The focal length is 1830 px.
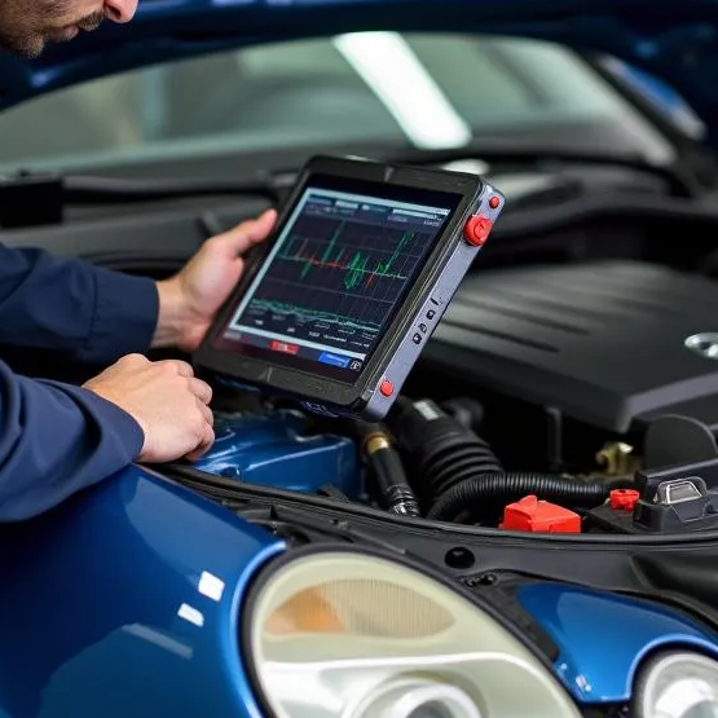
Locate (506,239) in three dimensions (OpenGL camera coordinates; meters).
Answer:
(0.20, 0.16, -2.49)

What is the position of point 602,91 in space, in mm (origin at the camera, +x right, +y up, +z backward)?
(425, 468, -3179)

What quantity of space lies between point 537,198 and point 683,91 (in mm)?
588

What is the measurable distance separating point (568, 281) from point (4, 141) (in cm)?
82

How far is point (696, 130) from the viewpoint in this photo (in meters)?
3.27

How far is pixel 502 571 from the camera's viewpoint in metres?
1.54

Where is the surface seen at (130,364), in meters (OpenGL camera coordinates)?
(-0.21, 0.00, -1.69)

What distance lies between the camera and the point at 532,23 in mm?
2718

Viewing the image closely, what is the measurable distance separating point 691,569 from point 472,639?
0.87 ft

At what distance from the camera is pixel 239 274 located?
2.08 meters

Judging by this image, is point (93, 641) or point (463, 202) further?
point (463, 202)

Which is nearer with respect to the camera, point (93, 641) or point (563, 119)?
point (93, 641)

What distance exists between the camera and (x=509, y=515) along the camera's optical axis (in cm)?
170

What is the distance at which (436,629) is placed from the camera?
4.59 feet

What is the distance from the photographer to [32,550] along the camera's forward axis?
146cm

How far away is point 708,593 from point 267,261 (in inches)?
27.4

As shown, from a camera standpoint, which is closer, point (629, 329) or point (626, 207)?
point (629, 329)

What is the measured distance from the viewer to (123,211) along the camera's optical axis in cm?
246

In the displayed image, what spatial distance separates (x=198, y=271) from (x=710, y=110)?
1.34 meters

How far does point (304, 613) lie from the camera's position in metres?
1.38

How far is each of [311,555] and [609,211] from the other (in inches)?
50.6

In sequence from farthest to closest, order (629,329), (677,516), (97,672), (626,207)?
(626,207)
(629,329)
(677,516)
(97,672)

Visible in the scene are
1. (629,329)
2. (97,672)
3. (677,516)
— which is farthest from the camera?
(629,329)
